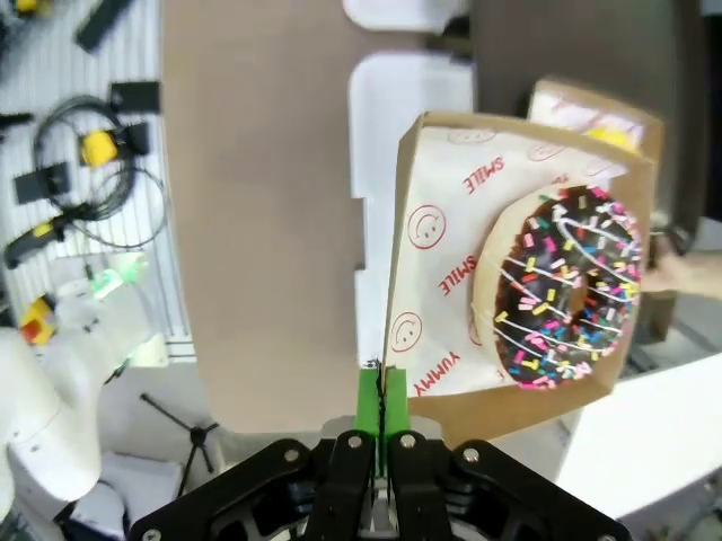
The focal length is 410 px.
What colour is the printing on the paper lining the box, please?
The printing is red.
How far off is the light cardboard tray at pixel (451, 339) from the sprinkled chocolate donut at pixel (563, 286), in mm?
57 mm
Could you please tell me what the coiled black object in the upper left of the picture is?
It is a coiled black cable.
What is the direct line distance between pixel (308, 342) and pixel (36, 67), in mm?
747 mm
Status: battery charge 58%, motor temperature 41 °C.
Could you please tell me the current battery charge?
58%
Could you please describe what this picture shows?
A gripper with green fingertips is at the edge of an open cardboard box holding a decorated ring-shaped treat on printed paper, with a brown surface, cables and a white robot arm also in view.
